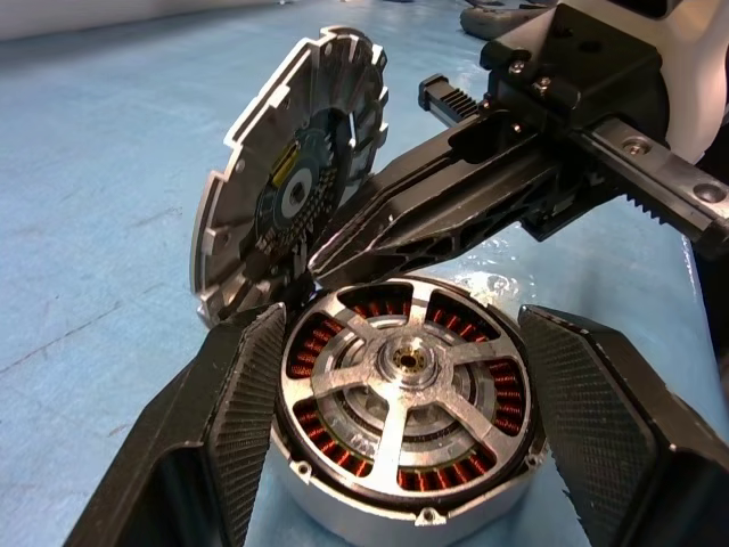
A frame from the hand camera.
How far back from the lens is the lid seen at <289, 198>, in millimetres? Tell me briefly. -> Looks like 123 mm.
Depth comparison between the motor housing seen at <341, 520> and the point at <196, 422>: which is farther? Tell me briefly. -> It would be the motor housing seen at <341, 520>.
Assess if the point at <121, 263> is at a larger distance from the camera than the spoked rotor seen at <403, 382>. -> yes
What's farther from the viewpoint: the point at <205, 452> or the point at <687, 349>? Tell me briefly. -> The point at <687, 349>, I'd say.
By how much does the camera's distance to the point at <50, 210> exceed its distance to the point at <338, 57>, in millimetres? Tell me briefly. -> by 142 mm
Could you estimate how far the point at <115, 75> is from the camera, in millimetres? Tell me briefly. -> Roughly 421 mm.
